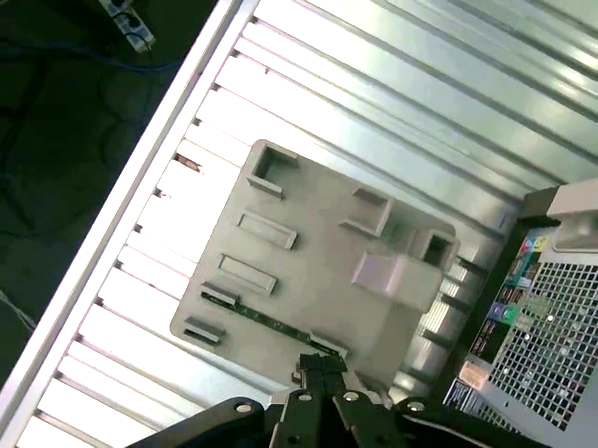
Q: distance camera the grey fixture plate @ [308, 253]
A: Close to 353 mm.
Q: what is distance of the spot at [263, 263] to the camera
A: It's about 350 mm away.
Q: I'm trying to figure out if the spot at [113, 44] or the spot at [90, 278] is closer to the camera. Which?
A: The spot at [90, 278] is nearer the lens.
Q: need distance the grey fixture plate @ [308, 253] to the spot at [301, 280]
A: Roughly 27 mm.
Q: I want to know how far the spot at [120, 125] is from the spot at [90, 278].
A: Close to 957 mm.
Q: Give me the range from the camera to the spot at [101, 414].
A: 350 mm.
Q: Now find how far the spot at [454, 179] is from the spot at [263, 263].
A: Somewhere around 207 mm.
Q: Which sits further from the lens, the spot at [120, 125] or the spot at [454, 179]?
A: The spot at [120, 125] is farther.
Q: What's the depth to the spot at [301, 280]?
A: The camera is 352 mm from the spot at [301, 280].
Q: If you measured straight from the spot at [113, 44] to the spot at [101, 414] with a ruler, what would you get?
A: roughly 1194 mm
